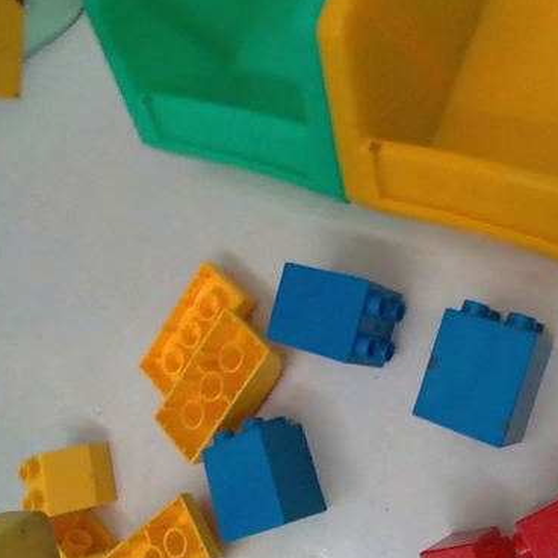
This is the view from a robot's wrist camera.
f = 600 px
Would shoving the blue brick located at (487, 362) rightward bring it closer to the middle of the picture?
no
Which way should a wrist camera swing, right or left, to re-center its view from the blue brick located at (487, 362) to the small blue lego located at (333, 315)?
left
